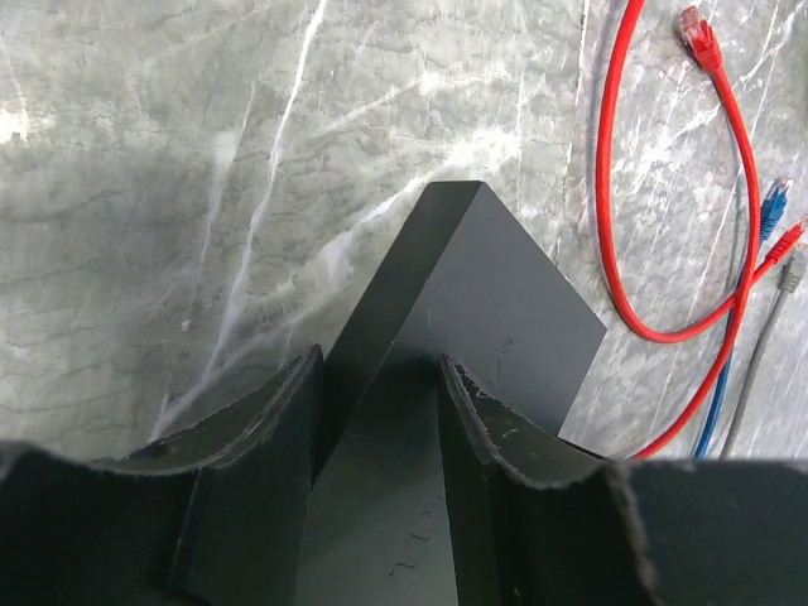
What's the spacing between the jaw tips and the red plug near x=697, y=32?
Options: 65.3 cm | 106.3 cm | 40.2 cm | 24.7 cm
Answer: 24.7 cm
